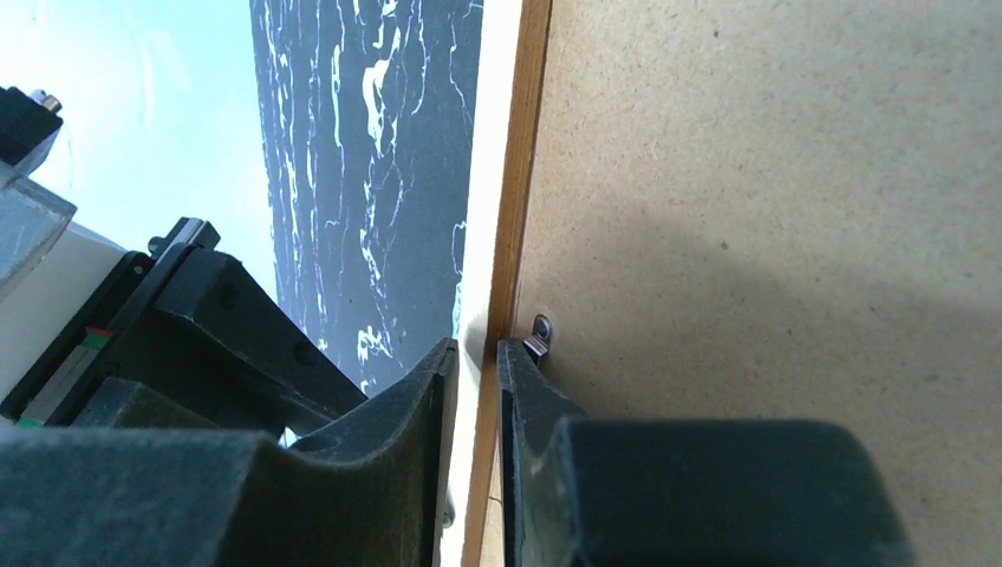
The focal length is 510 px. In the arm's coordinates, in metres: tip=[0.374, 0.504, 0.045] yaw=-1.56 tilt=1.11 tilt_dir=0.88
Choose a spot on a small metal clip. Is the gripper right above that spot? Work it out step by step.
Small metal clip: pixel (540, 336)
Going straight down, the gripper lands at: (484, 346)
Offset right in the image: about 0.017 m
Offset up in the image: about 0.008 m
Image right, in the arm's axes = (cos(yaw), sin(yaw)) = (cos(-1.56), sin(-1.56)) = (0.011, -1.000)
Image up, in the arm's axes = (-sin(yaw), cos(yaw)) = (1.000, 0.011)
Move = offset right * image right + offset up * image up = 0.017 * (0.011, -1.000) + 0.008 * (1.000, 0.011) = (0.008, -0.017) m
Target = tip + move = (0.374, 0.504) + (0.008, -0.017) = (0.382, 0.487) m
Length of the move = sqrt(0.008^2 + (-0.017)^2) = 0.019 m
Lined up (within 0.02 m)? 0.019 < 0.02, so yes
